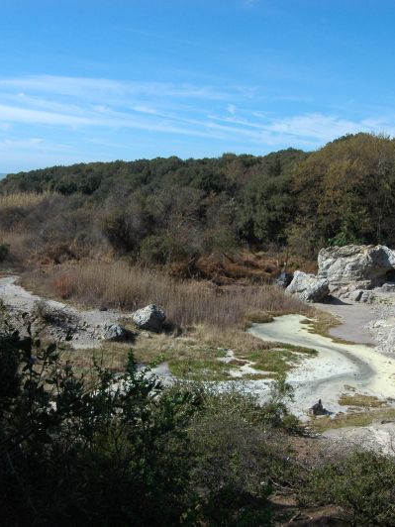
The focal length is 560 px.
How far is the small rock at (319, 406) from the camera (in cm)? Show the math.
Endpoints: (317, 400), (329, 414)
Actual size ≈ 25.8 cm
Size in the image = √((329 - 317)² + (414 - 400)²) = 18 px
Depth = focal length · actual size / size in the image = 560 · 25.8 / 18 = 802.7 cm
